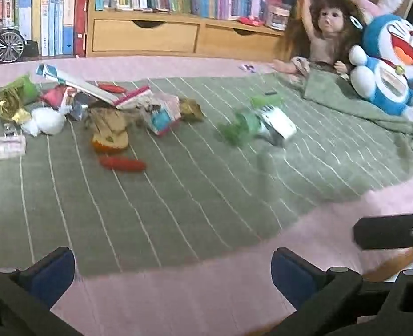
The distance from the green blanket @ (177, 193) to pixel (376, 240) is 18.6 cm.
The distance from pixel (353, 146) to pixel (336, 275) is 43.5 cm.
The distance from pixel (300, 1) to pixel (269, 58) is 17.0 cm.
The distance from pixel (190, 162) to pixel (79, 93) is 15.1 cm.
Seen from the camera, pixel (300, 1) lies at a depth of 73.8 cm.
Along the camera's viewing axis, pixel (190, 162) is 34.8 cm out.
